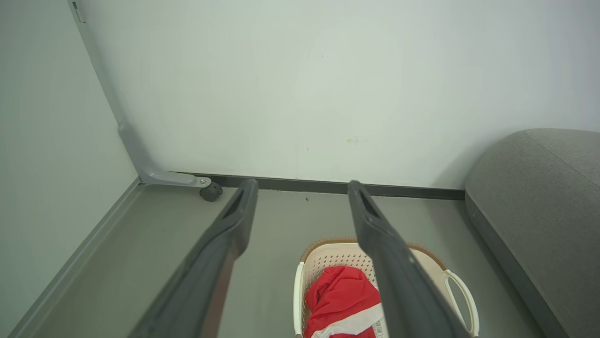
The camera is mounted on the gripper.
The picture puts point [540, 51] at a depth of 48.0 cm.
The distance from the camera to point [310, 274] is 49.1 cm.
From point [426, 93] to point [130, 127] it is 77.5 cm.
